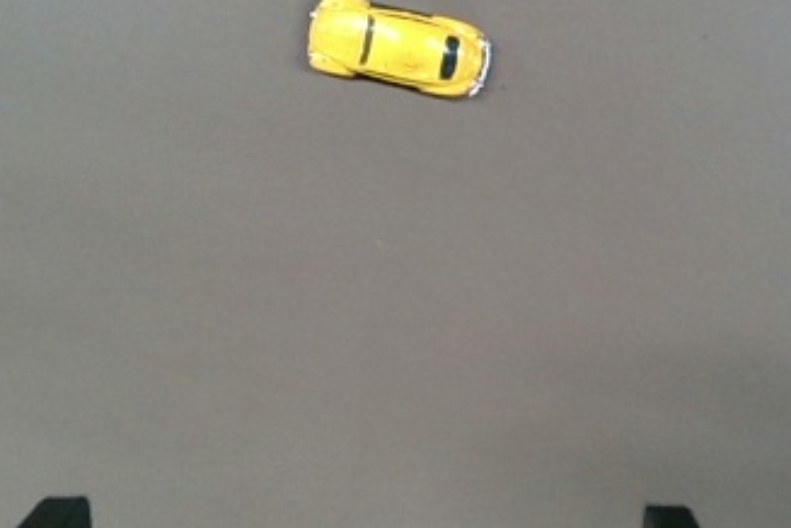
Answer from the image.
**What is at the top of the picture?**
It is a yellow toy car.

**what length is the car near x=397, y=47
In m, please.**
About 0.111 m

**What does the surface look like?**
It is a plain, smooth grey surface.

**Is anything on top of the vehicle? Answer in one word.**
No

